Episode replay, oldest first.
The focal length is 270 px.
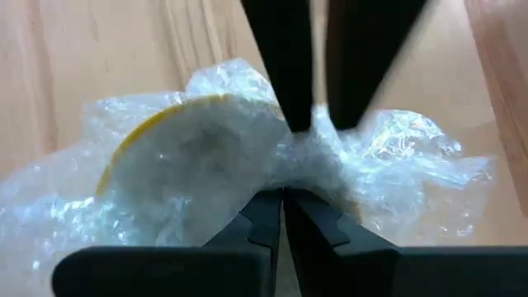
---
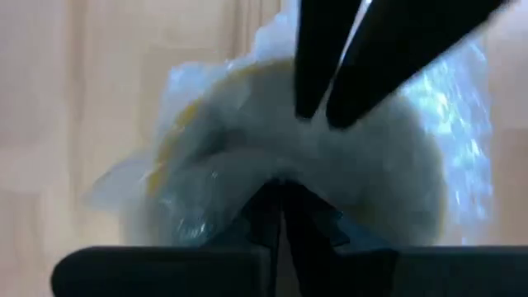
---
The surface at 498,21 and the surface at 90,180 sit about 22.8 cm from each other.
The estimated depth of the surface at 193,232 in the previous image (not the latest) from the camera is 10.7 cm.
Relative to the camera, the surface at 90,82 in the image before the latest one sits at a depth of 16.4 cm.
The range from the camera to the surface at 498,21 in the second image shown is 14.1 cm.
